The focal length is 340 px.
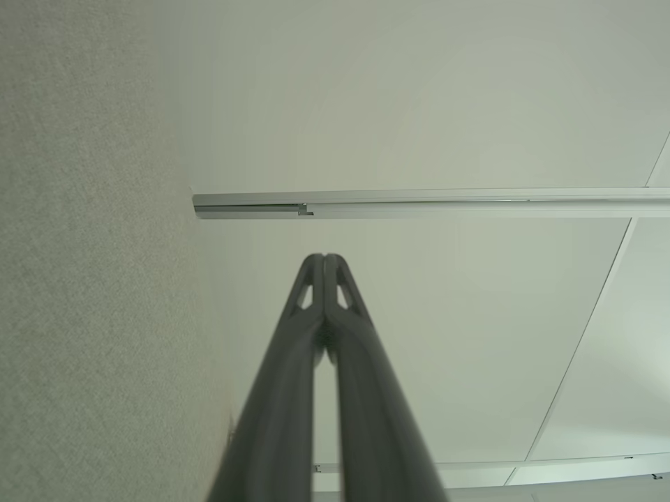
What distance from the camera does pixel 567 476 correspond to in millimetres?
1414

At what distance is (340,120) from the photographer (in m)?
0.682

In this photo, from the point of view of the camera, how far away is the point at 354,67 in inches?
24.84

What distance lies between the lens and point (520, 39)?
23.67 inches

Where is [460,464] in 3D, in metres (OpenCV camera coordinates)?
(0.489, 0.833, 1.341)

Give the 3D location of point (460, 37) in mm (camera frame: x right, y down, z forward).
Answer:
(229, -389, 602)

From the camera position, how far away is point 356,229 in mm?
813

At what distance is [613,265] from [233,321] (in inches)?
40.02

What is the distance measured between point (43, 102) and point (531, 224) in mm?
894

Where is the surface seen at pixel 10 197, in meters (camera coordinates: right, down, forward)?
(-0.167, -0.027, 0.168)

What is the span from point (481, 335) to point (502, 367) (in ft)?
0.526

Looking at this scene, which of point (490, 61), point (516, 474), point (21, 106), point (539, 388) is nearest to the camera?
point (21, 106)

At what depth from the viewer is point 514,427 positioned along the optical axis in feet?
3.993

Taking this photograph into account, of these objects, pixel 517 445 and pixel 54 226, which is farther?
pixel 517 445

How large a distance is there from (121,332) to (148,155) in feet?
0.518

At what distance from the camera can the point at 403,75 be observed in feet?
2.091

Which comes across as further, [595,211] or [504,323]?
[504,323]

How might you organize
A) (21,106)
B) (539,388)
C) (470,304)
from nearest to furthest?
(21,106) → (470,304) → (539,388)

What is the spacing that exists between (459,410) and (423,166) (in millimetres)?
872

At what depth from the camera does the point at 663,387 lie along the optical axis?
44.23 inches

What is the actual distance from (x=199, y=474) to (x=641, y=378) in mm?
1368

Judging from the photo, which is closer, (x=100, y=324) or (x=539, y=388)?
(x=100, y=324)

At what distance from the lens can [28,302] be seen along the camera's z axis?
17.9cm
